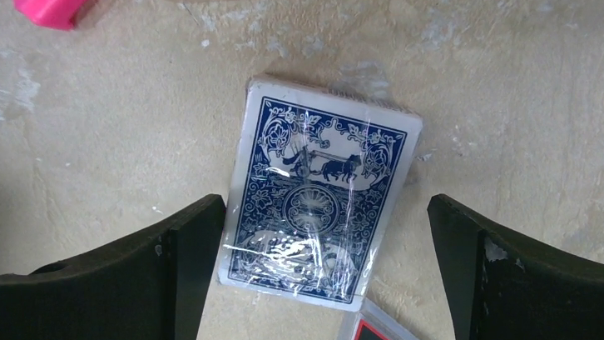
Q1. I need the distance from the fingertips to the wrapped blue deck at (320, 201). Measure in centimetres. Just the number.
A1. 0.7

